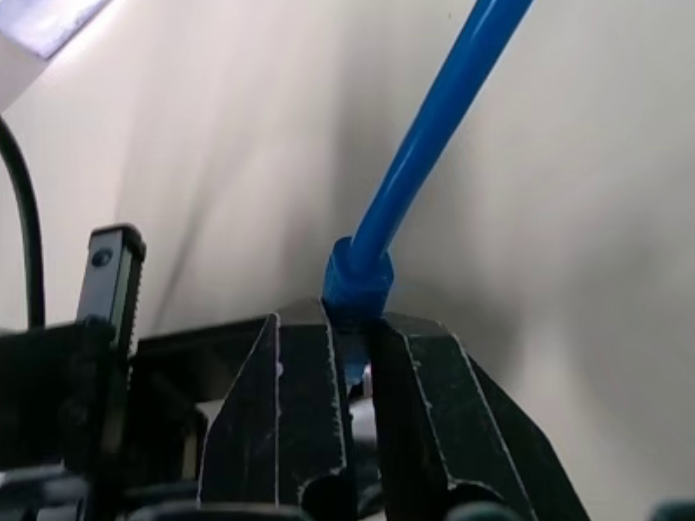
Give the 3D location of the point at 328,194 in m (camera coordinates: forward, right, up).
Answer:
(0.201, -0.006, 0.019)

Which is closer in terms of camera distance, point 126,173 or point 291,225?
point 291,225

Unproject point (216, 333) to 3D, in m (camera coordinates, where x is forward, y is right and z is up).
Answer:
(0.162, -0.031, -0.018)

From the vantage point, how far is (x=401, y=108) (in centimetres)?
19.1

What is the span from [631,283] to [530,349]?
2.3 cm

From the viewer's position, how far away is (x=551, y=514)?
0.219 ft

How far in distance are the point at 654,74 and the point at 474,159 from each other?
4.1cm

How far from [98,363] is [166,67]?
0.193 metres

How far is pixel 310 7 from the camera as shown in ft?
0.773

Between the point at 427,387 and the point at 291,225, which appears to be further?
the point at 291,225

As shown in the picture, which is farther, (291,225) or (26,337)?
(291,225)

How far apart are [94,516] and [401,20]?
154mm

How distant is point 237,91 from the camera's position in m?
0.252

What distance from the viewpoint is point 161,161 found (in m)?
0.275

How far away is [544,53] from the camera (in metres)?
0.162

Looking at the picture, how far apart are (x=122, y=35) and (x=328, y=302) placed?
0.285 meters

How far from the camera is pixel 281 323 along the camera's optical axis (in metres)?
0.103

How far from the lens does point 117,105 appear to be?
32.6 cm

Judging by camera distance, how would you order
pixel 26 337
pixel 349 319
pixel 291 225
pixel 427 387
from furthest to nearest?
1. pixel 291 225
2. pixel 26 337
3. pixel 349 319
4. pixel 427 387

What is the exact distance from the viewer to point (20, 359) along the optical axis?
0.140 metres

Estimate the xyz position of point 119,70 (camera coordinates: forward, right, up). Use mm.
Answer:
(338, -112, 93)

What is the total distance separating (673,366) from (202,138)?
18.8 centimetres

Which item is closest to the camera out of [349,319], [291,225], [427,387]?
[427,387]
